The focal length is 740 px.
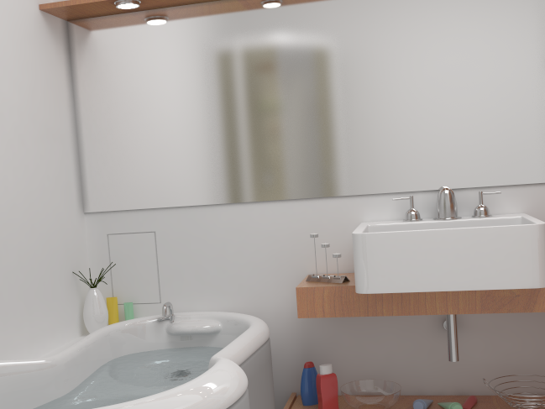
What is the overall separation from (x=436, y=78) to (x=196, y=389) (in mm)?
1849

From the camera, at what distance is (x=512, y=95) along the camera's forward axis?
3.07 m

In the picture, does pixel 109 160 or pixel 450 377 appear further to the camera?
pixel 109 160

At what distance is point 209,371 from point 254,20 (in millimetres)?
1804

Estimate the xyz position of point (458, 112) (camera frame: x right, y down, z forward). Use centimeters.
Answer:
(76, -37, 311)

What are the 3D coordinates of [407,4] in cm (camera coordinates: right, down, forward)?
(55, -82, 313)

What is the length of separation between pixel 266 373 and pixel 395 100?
125 centimetres

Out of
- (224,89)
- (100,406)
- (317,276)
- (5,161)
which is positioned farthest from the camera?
(224,89)

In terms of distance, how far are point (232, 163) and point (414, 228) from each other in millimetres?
840

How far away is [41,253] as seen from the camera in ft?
9.90

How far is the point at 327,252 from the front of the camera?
10.7 ft

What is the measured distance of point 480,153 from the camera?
3105mm

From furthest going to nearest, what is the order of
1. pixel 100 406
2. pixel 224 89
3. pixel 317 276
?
pixel 224 89
pixel 317 276
pixel 100 406

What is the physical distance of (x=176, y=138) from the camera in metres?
3.34

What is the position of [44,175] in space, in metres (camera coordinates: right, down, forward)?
(-0.96, -0.12, 3.09)

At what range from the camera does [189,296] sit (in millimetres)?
3377

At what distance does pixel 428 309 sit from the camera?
2.83 meters

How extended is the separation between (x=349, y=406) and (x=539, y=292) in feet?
2.95

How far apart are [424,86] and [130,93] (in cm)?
129

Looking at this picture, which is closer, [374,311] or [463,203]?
[374,311]

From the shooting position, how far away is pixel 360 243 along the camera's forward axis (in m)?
2.68

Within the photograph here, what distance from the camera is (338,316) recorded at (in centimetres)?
289

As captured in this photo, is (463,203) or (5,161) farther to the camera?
(463,203)
